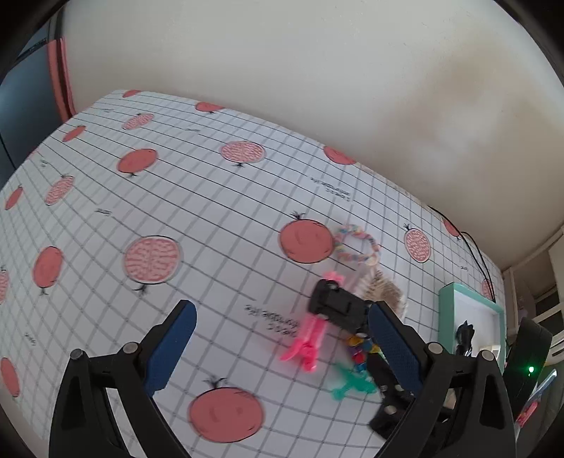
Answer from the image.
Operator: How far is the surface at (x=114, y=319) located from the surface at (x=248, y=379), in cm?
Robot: About 14.9 centimeters.
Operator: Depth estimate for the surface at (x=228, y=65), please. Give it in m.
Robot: Estimated at 0.300 meters.
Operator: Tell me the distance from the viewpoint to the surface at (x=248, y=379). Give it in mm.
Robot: About 173 millimeters from the camera.
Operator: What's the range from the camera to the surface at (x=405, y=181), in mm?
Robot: 406 millimeters.
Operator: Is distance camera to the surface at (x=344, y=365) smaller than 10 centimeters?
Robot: no
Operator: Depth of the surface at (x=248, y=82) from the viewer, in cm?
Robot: Looks like 32.4 centimeters.
